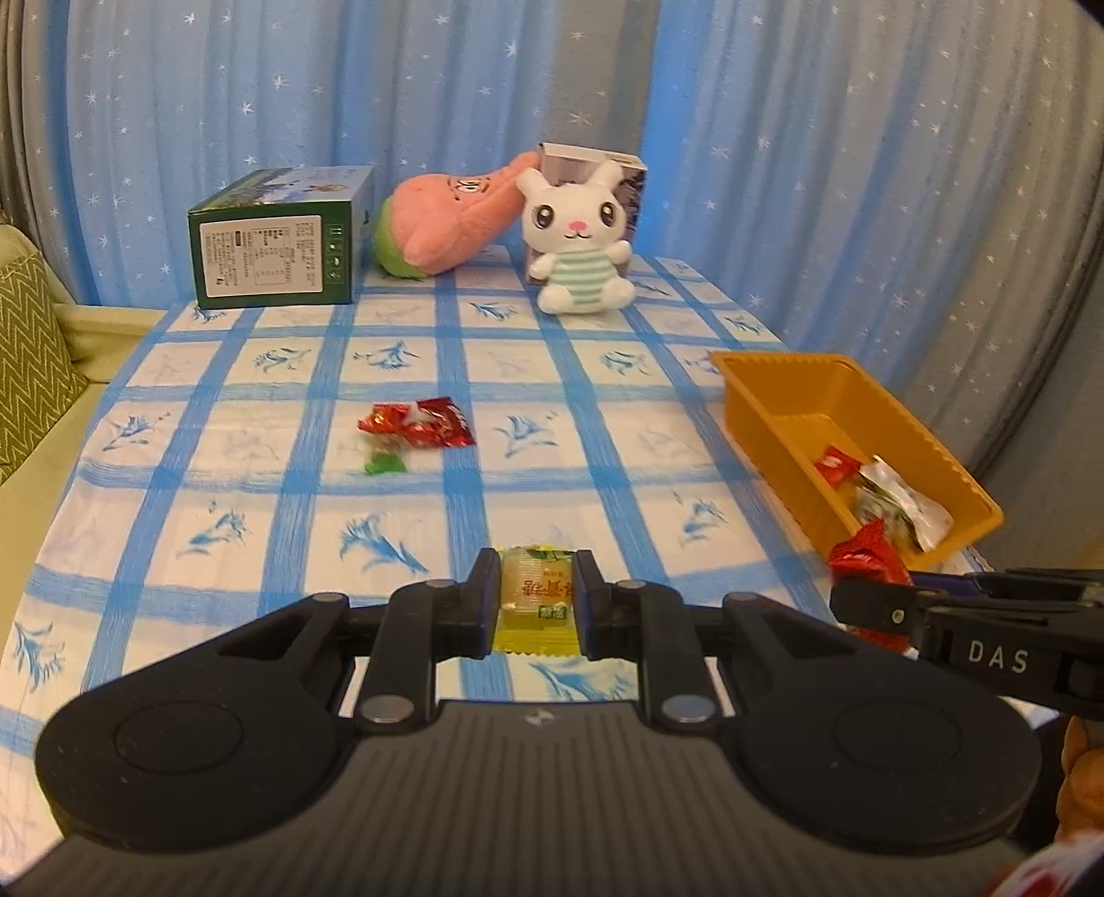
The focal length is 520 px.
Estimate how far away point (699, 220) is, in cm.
86.4
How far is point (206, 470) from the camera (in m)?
0.35
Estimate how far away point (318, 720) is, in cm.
5.4
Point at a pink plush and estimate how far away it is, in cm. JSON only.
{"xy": [442, 216], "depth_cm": 60.0}
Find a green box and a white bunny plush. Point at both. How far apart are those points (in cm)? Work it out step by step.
Green box: pixel (285, 234), depth ≈ 50.9 cm
White bunny plush: pixel (573, 222), depth ≈ 56.5 cm
Difference in the image plane ≈ 33.1 cm
Depth difference = 56.5 - 50.9 = 5.6 cm
Total distance = √(difference in the image plane² + depth difference²) = √(33.1² + 5.6²) = 33.6 cm
